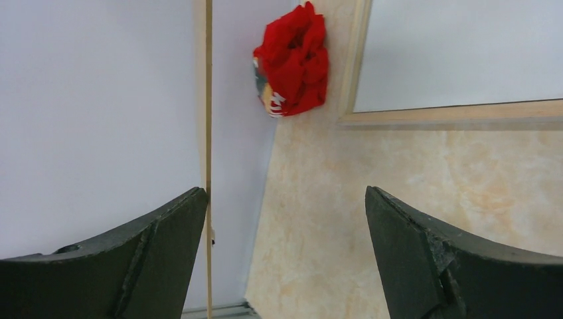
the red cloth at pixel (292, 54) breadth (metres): 0.134
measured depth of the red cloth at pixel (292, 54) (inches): 23.3
